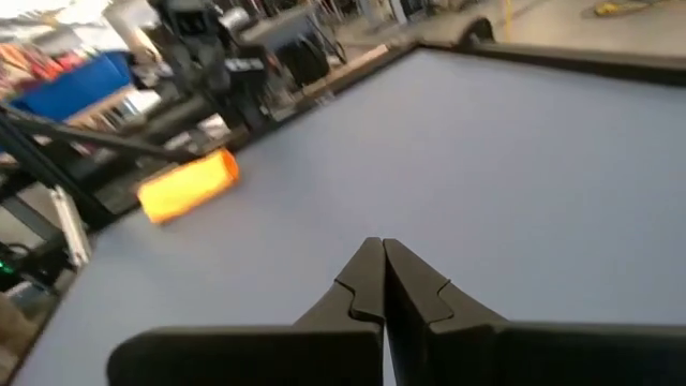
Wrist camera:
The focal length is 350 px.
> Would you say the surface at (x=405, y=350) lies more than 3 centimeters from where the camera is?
Yes.
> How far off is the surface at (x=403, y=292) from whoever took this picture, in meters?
0.075 meters.
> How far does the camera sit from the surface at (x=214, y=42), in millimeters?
500 millimeters.
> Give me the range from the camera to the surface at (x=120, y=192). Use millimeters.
763 millimeters.
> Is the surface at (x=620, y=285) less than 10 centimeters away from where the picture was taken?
No.
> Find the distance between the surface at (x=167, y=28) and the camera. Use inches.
18.8 inches.
